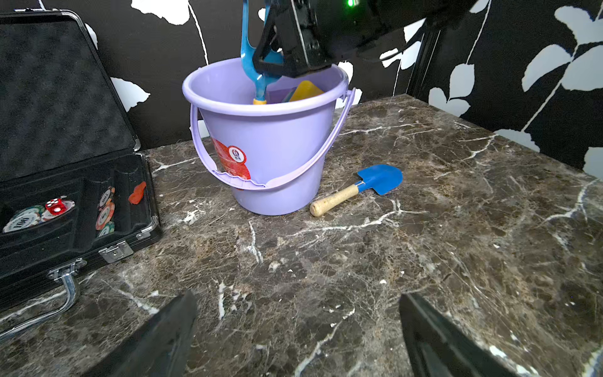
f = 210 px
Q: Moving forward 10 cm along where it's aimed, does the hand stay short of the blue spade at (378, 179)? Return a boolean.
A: true
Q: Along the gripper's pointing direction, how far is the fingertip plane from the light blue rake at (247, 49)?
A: 22.2 cm
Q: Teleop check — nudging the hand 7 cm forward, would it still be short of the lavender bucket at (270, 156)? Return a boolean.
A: true
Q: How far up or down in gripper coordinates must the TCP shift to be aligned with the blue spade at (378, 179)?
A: down: 8.0 cm
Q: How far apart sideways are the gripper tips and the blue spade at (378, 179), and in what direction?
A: right: 14.9 cm
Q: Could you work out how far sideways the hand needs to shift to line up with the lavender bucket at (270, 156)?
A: left: 3.0 cm
